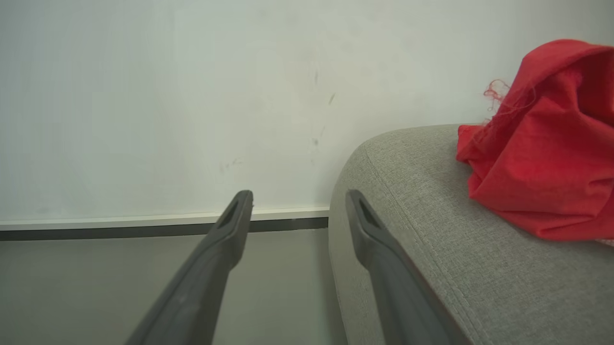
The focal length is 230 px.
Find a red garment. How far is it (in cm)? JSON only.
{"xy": [541, 158], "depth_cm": 13.7}
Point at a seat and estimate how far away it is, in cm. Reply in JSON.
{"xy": [432, 248], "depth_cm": 17.8}
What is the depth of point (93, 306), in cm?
45.1
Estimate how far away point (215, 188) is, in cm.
53.8
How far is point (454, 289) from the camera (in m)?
0.152
